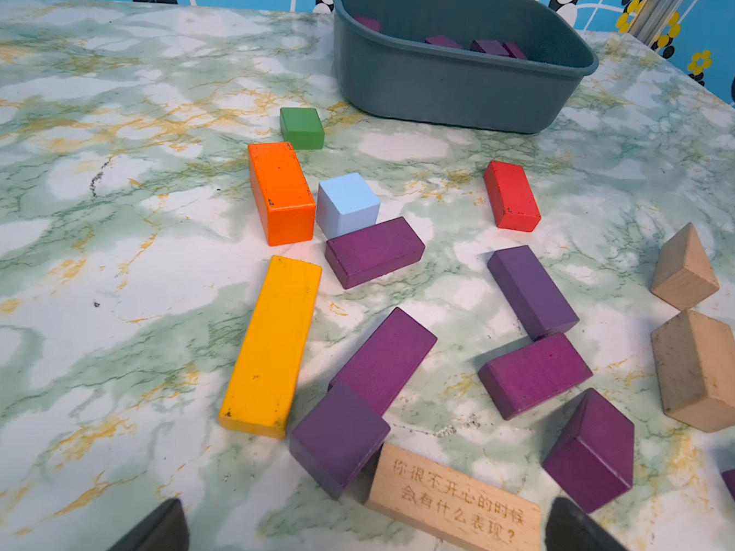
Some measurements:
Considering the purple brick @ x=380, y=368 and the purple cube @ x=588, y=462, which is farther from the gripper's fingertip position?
purple cube

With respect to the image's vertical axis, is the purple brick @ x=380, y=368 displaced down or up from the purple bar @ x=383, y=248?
down

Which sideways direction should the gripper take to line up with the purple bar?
right

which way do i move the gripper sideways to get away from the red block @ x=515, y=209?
left

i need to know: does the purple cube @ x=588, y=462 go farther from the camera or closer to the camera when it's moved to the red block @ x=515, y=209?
farther

